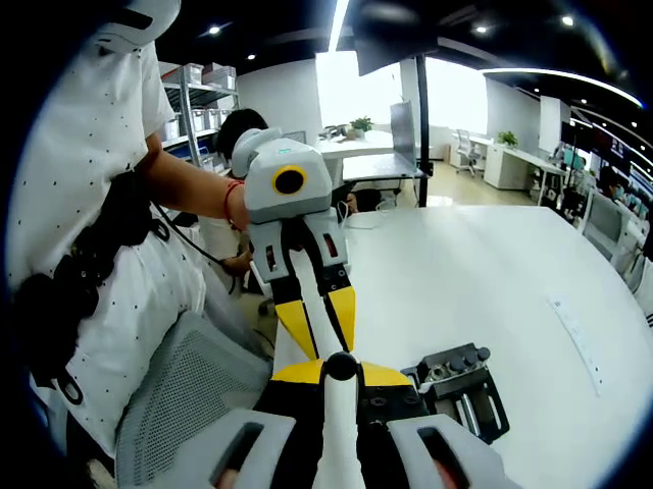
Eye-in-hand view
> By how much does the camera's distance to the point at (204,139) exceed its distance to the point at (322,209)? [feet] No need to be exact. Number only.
6
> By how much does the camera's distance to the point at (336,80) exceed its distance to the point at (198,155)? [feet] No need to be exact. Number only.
6
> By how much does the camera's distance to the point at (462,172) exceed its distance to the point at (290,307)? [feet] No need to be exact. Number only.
11
